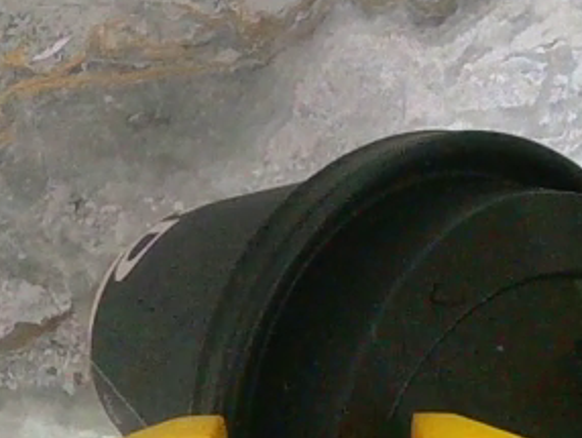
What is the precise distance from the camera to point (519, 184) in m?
0.118

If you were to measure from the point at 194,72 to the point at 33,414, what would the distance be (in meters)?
0.094

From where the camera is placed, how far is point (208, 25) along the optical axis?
213 mm

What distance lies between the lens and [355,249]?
4.05 inches

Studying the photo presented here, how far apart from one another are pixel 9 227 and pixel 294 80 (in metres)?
0.087

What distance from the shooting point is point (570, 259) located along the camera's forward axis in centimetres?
11.0

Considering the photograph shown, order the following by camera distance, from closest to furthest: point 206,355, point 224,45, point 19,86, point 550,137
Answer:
point 206,355, point 19,86, point 224,45, point 550,137

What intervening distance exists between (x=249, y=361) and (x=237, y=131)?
5.02 inches

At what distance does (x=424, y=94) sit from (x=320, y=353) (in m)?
0.166

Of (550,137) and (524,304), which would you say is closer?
(524,304)

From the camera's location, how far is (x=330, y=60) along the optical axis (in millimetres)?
231

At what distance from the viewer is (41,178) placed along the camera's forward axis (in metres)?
0.194

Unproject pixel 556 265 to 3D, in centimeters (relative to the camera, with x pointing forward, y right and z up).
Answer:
(10.9, 3.6, -0.6)

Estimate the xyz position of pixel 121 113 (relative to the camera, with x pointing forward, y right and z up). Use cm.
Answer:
(20.2, -4.3, 2.7)

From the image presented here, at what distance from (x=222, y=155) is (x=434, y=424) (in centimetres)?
14.0

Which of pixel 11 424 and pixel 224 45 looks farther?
pixel 224 45

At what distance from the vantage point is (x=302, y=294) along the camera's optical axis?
0.335 feet

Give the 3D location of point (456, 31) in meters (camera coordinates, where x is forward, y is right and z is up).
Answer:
(0.254, 0.054, 0.060)

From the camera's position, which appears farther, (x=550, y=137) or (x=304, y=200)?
(x=550, y=137)

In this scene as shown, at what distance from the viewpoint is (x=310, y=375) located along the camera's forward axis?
0.096 meters

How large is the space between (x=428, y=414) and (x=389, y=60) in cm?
16.7

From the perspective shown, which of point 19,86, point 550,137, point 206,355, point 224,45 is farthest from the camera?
point 550,137

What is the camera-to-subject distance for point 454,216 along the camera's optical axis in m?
0.101
